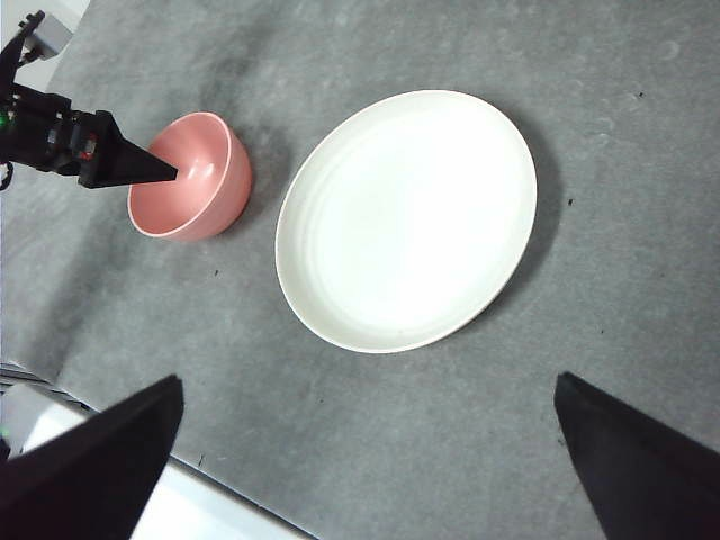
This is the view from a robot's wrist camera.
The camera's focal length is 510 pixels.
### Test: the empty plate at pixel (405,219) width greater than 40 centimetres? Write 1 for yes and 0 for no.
0

